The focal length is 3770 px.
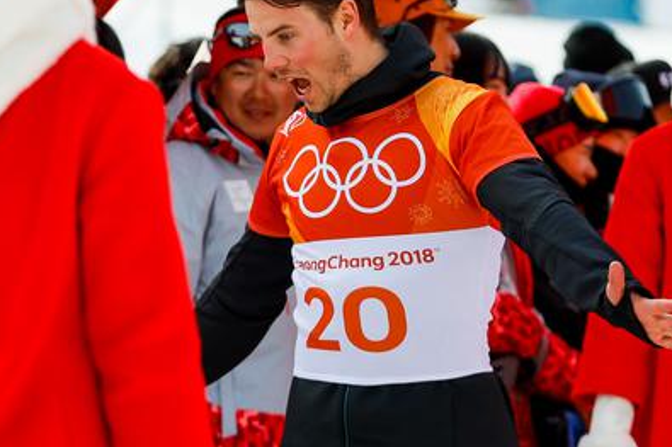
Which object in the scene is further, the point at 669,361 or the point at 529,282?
the point at 529,282

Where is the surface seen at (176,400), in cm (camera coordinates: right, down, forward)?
(-25, 27, 586)

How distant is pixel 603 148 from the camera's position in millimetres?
13609

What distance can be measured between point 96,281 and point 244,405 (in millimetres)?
4118

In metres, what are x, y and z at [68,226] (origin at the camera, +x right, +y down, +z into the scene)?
(-0.41, 0.01, 5.83)

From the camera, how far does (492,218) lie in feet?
25.6

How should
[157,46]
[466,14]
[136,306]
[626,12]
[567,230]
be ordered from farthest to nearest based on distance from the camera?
[626,12] > [157,46] > [466,14] > [567,230] > [136,306]

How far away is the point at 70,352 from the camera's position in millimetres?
5864

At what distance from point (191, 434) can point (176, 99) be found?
15.9ft

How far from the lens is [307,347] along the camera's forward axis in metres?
7.89

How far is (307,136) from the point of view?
8.09 m

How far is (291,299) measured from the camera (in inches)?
400

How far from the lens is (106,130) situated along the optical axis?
5908 millimetres

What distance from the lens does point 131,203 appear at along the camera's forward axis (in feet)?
19.3

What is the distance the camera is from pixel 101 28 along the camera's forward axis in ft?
29.6

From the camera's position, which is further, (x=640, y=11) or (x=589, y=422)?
(x=640, y=11)

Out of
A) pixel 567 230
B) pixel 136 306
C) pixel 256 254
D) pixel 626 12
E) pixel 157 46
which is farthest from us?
pixel 626 12

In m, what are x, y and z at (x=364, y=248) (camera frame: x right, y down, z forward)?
(0.06, 0.05, 7.67)

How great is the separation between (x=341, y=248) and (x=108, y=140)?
6.14 ft

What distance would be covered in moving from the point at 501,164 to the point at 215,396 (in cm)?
271

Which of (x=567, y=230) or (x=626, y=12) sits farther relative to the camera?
(x=626, y=12)

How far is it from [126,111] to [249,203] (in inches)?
167

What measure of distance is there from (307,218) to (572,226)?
950 mm
